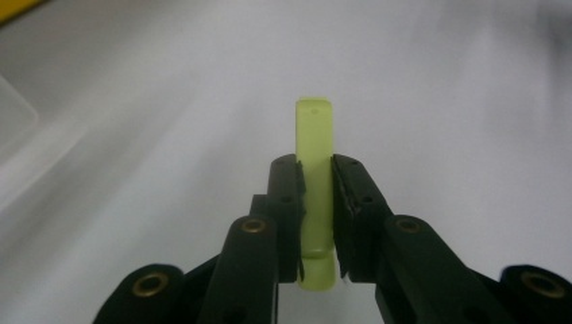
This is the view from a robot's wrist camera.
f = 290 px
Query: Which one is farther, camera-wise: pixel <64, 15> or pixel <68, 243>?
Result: Pixel <64, 15>
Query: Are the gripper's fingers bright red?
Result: No, they are black.
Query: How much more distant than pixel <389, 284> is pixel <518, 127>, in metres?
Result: ~0.139 metres
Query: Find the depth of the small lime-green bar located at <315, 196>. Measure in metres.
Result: ~0.089 metres
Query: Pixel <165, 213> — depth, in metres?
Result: ~0.142 metres
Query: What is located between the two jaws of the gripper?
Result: A yellow-green elongated object.
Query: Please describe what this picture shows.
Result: A black robotic gripper holds a slender yellow-green object over a plain whitish surface, with a yellow item partly visible in the upper left corner and a pale, translucent-looking item at the left edge.
